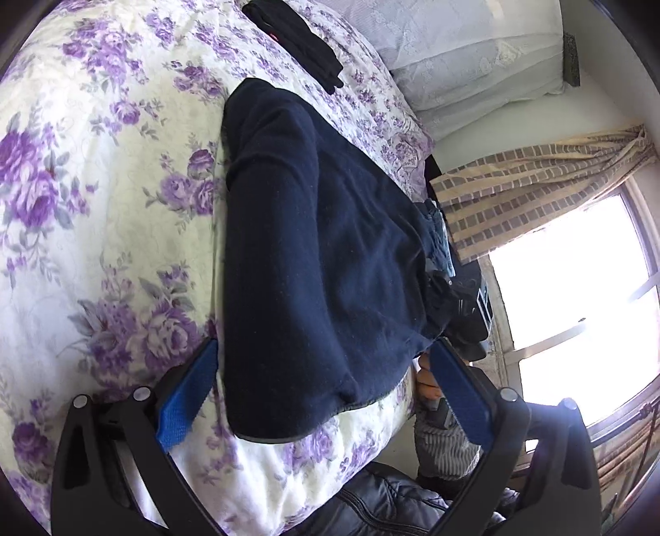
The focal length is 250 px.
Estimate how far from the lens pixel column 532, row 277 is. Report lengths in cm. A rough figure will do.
About 87 cm from the camera.

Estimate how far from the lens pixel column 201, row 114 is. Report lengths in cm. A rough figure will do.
About 13 cm from the camera.

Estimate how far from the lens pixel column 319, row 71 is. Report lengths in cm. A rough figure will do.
About 41 cm from the camera.

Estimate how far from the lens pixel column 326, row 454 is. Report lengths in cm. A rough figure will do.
About 12 cm from the camera.

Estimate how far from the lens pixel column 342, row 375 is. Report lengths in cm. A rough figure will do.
About 10 cm from the camera.

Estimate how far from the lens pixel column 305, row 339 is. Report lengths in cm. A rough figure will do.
About 9 cm from the camera.

